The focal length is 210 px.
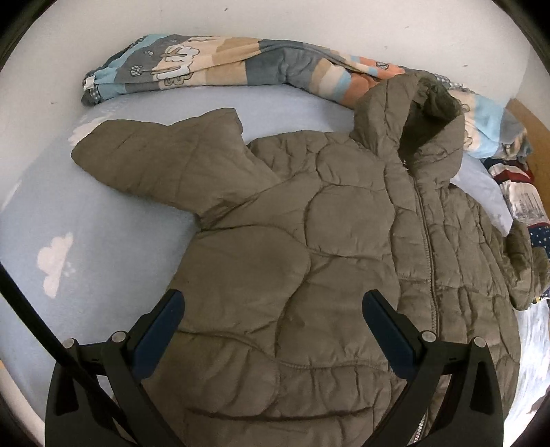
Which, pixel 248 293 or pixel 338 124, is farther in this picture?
pixel 338 124

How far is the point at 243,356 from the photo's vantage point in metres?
0.132

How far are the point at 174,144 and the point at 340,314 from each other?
0.254 metres

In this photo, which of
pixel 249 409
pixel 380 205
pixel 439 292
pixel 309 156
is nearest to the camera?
pixel 249 409

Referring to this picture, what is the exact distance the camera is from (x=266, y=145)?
0.289 meters

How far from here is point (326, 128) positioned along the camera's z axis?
0.390 meters

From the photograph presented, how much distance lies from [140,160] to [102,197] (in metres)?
0.089

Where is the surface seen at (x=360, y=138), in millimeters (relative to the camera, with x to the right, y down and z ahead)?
(145, -151, 312)

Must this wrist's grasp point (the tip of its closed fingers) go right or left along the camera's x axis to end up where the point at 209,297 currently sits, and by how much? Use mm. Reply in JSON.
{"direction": "left", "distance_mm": 49}

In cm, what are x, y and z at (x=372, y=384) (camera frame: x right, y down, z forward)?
(7.9, 12.5, 12.2)

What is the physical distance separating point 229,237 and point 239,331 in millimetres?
80

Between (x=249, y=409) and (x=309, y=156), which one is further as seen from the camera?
(x=309, y=156)

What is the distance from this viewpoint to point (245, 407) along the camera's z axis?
0.364 ft

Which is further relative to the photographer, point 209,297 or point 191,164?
point 191,164

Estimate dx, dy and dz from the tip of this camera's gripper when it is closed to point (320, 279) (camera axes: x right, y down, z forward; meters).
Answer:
(0.039, 0.007, 0.040)

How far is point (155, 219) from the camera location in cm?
22.7

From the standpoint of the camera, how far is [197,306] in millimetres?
148

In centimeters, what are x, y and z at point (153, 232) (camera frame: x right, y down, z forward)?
(-13.9, 0.5, 21.7)

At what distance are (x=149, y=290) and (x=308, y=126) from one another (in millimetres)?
390

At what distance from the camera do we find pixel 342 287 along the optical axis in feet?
0.545

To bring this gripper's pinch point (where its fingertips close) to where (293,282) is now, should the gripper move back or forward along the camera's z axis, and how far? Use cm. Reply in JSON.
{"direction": "forward", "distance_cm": 3.6}

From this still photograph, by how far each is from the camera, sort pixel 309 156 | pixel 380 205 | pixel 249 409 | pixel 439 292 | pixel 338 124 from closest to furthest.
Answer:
pixel 249 409, pixel 439 292, pixel 380 205, pixel 309 156, pixel 338 124

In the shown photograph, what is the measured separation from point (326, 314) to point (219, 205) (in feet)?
0.435

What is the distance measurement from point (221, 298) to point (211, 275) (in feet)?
0.070

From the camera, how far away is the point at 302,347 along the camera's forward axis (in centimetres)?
13.9

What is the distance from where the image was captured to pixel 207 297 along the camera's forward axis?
15.2 centimetres

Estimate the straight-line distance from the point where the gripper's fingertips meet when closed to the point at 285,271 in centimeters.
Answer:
4.1
